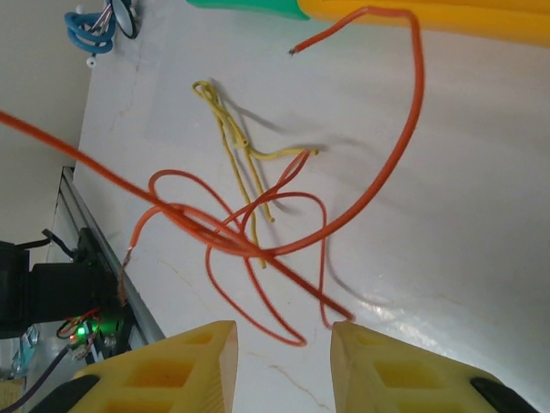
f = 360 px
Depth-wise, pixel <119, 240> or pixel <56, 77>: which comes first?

pixel <119, 240>

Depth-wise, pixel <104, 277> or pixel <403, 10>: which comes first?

pixel <403, 10>

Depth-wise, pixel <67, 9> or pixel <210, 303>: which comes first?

pixel <210, 303>

